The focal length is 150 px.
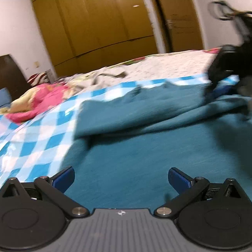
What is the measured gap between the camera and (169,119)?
262mm

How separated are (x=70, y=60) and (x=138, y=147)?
84.70 inches

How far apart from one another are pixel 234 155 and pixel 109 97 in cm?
37.7

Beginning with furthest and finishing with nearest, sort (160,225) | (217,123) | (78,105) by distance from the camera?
(78,105)
(217,123)
(160,225)

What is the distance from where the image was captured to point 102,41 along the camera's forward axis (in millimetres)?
1809

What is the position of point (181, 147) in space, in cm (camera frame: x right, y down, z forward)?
(8.6, 3.2, 21.3)

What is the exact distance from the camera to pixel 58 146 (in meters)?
0.32

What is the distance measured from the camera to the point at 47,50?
1.79 m

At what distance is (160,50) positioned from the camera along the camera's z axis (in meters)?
2.21

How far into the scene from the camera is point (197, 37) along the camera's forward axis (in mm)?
2189

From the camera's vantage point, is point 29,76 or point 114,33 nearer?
point 29,76

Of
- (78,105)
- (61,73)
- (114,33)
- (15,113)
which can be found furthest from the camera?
(61,73)

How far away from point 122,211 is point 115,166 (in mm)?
156

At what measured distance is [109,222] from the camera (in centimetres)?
5.1

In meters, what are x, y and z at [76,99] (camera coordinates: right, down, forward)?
(-0.175, -0.096, 0.487)

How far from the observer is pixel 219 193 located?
6.8 centimetres

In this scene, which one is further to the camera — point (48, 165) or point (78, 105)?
point (78, 105)

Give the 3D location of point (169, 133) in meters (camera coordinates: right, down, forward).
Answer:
(0.076, 0.012, 0.245)

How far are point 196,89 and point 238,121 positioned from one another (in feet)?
0.51

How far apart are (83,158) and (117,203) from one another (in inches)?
4.33

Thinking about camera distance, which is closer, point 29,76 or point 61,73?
point 29,76

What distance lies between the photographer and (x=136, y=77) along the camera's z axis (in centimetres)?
54.1

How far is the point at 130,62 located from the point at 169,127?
91.5 cm
